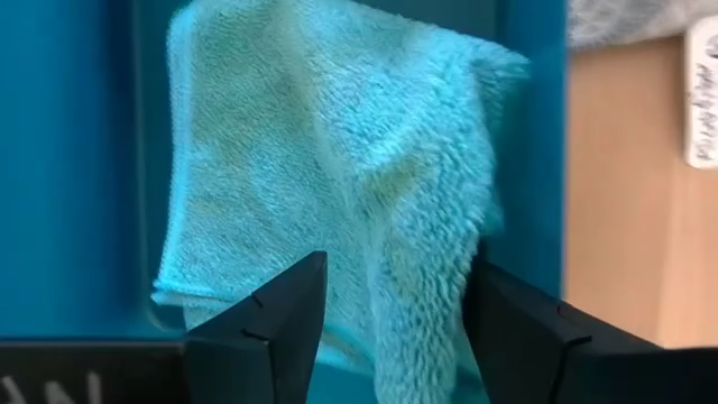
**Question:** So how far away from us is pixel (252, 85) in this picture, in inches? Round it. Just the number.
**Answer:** 6

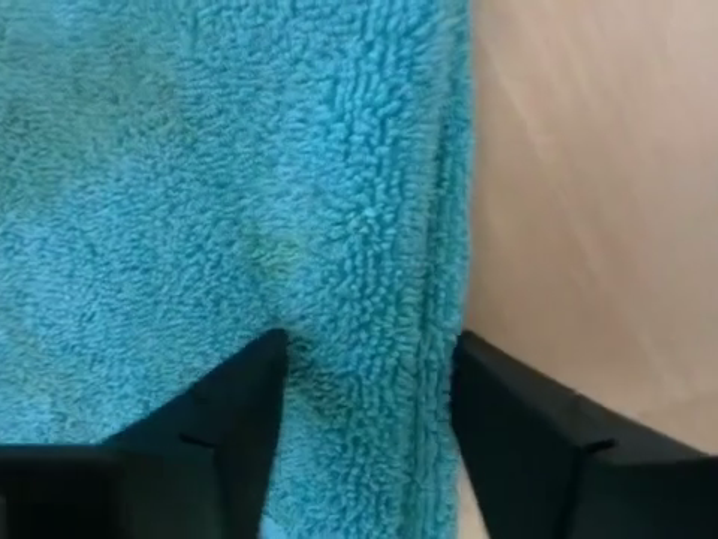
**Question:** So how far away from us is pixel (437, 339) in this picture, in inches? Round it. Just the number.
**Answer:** 4

